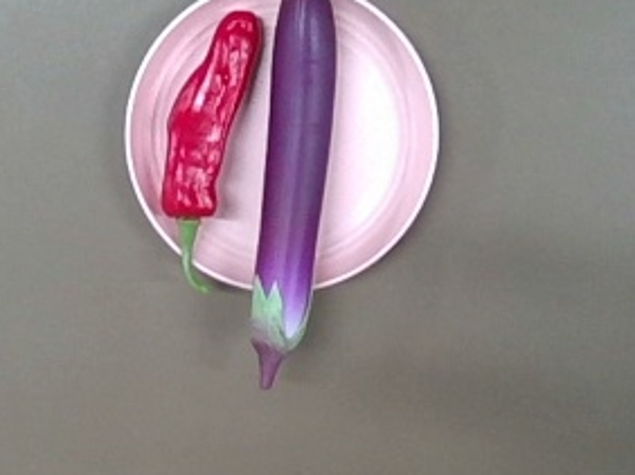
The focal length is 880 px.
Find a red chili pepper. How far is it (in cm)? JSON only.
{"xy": [199, 127], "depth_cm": 54.4}
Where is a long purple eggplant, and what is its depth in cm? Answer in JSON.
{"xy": [302, 55], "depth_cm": 51.7}
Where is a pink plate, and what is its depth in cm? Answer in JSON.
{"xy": [388, 133], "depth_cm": 56.2}
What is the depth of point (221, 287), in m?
0.598
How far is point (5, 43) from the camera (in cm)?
57.1
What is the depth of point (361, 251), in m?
0.571
